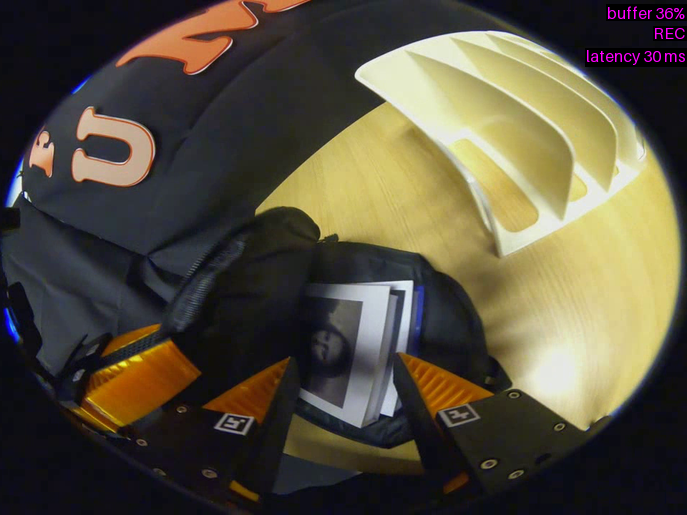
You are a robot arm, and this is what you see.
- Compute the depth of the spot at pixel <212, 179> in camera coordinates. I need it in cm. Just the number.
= 49.8
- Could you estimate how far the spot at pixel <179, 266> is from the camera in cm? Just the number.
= 71.5
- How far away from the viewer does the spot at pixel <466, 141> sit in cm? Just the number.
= 24.4
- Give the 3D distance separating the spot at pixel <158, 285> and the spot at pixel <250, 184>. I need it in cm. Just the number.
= 54.5
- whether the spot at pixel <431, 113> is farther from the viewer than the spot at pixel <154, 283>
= no
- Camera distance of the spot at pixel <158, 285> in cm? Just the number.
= 63.1
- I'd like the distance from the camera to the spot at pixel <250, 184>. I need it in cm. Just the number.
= 56.7
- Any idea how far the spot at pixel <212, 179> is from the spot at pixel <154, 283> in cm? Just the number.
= 50.3
